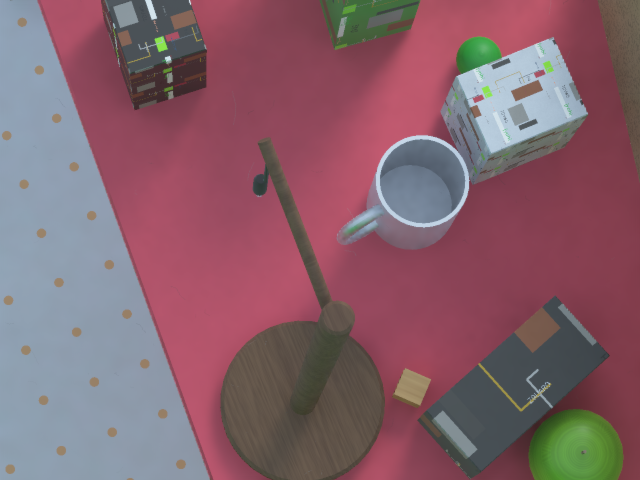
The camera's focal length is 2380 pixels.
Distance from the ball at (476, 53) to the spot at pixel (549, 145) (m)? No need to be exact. around 0.1 metres
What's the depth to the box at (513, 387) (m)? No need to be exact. around 1.8 metres
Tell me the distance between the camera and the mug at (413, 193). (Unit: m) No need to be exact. around 1.9 metres
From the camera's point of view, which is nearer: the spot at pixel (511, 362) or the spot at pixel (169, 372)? the spot at pixel (511, 362)
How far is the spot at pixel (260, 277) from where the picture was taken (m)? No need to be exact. around 1.9 metres
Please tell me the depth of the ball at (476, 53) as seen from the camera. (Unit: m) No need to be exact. around 1.9 metres
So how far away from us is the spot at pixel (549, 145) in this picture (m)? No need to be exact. around 1.9 metres
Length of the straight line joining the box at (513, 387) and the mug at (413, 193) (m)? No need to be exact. around 0.2 metres
